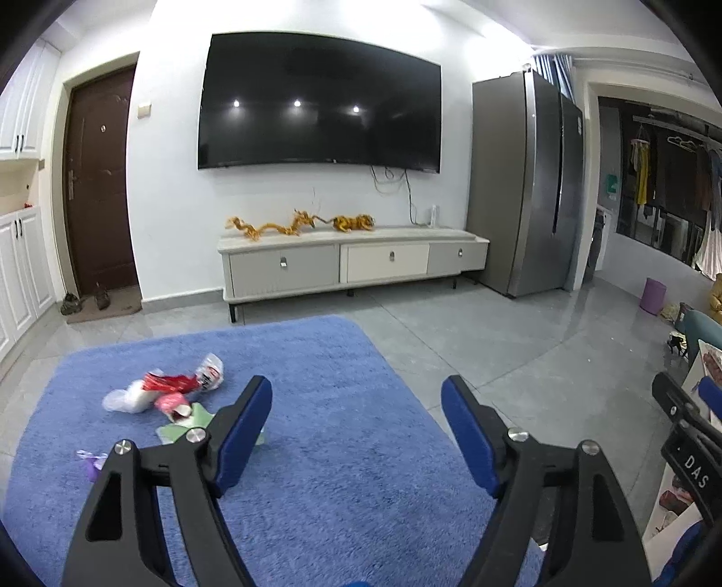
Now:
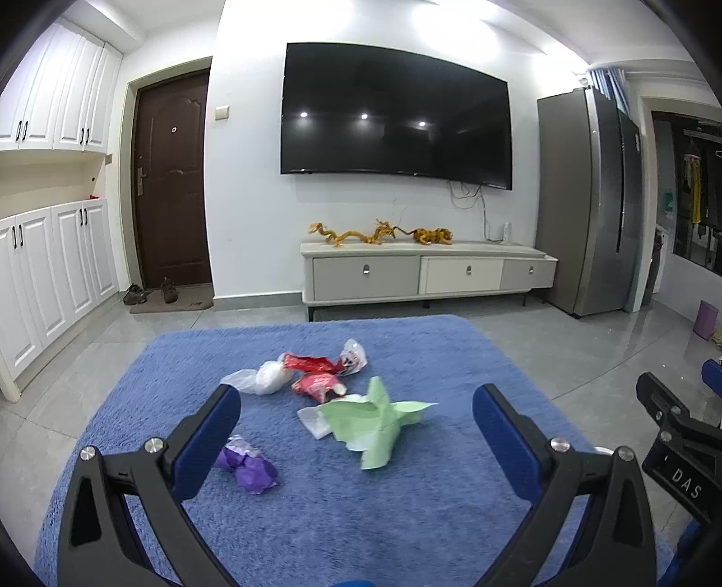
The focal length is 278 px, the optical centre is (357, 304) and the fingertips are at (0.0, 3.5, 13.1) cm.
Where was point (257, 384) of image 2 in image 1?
[127, 404]
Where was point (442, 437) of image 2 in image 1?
[284, 462]
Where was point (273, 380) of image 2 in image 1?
[139, 400]
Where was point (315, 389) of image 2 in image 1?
[166, 410]
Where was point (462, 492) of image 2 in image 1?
[295, 523]
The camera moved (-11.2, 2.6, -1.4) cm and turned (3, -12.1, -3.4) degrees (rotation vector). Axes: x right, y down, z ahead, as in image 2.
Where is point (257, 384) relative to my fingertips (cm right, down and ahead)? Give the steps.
Match in image 1: (127, 404)
Lens distortion: too large to triangulate
Depth by eye ≈ 28.3 cm
Right of the camera ≈ -11.0 cm
Down from the camera ≈ 8.7 cm
From the fingertips = (right, down, depth) - fingertips = (-11.0, 8.7, 28.3) - (0.0, 3.5, 13.1) = (-11.0, 5.2, 15.2) cm
Is that point where the fingertips would close? no
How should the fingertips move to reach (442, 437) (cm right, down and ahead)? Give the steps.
Match in image 1: (284, 462)
Lens distortion: too large to triangulate
Depth by eye ≈ 23.9 cm
Right of the camera ≈ 8.3 cm
Down from the camera ≈ 13.0 cm
From the fingertips = (right, down, depth) - fingertips = (8.3, 13.0, 23.9) - (0.0, 3.5, 13.1) = (8.3, 9.5, 10.8) cm
Is that point where the fingertips would close? no
